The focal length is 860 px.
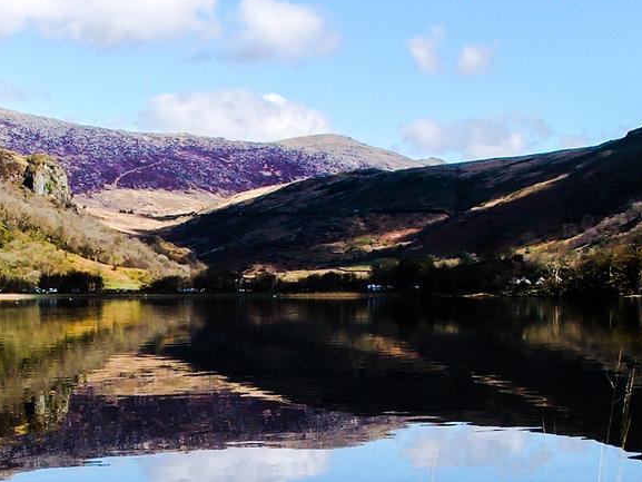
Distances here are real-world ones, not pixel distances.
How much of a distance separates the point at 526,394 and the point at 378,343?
24.4 meters

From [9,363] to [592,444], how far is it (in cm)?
2755

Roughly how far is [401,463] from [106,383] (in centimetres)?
1730

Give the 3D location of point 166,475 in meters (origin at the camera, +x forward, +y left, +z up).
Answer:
(17.51, 3.24, -4.94)

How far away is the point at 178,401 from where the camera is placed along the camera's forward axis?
28.7 meters

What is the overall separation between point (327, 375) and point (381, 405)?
9.02 meters

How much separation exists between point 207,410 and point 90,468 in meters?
8.92

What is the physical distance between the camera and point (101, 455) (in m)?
19.5

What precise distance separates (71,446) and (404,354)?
29319 mm

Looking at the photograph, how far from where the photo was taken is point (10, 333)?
60.2 meters

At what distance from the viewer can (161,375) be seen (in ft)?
119

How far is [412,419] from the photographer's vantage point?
25.7 m

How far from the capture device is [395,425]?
80.1ft

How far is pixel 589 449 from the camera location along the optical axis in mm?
21321

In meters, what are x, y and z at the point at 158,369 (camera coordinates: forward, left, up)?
(39.04, 7.52, -5.95)

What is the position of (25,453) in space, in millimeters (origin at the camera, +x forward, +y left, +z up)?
(19379, 6955, -5000)

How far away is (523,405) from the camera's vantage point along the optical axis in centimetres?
2868

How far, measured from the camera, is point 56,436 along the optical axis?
70.9ft
